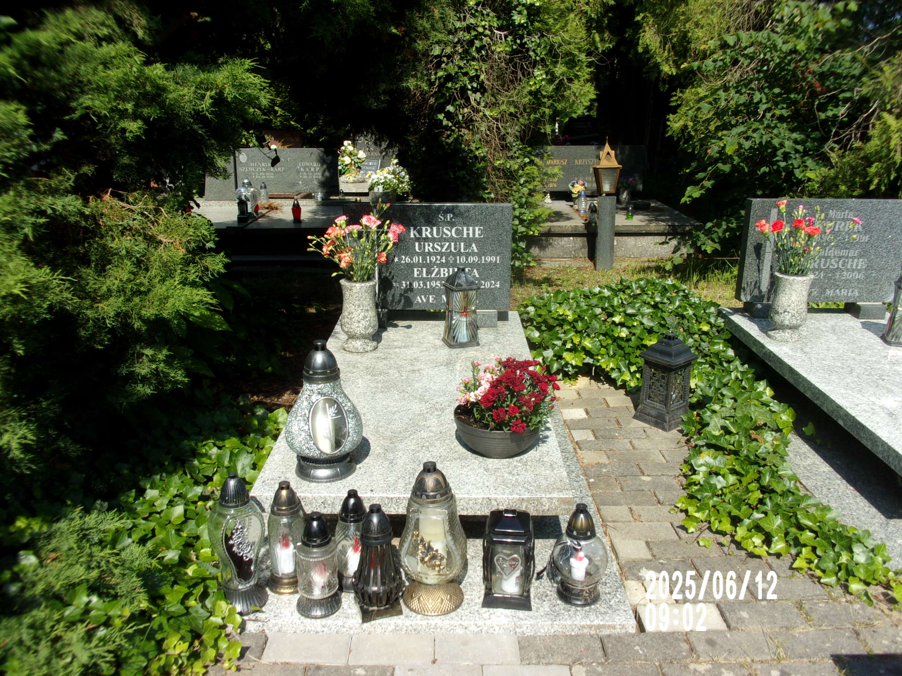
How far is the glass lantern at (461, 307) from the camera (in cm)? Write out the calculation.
Endpoints: (462, 267), (460, 347)
Actual size ≈ 31.0 cm
Apparent size = √((462 − 460)² + (347 − 267)²) = 80 px
Focal length ≈ 730 px
Distance from the camera = focal length × actual size ÷ apparent size = 730 × 31.0 ÷ 80 = 282.9 cm
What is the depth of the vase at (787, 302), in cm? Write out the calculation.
Endpoints: (794, 275), (785, 342)
Actual size ≈ 26.7 cm
Apparent size = √((794 − 785)² + (342 − 275)²) = 68 px
Distance from the camera = focal length × actual size ÷ apparent size = 730 × 26.7 ÷ 68 = 286.6 cm
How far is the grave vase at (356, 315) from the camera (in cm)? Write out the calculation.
Endpoints: (359, 282), (358, 352)
Actual size ≈ 27.1 cm
Apparent size = √((359 − 358)² + (352 − 282)²) = 70 px
Distance from the camera = focal length × actual size ÷ apparent size = 730 × 27.1 ÷ 70 = 282.6 cm
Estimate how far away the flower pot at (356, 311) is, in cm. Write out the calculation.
Endpoints: (359, 282), (359, 352)
Actual size ≈ 27.1 cm
Apparent size = 352 − 282 = 70 px
Distance from the camera = focal length × actual size ÷ apparent size = 730 × 27.1 ÷ 70 = 282.6 cm
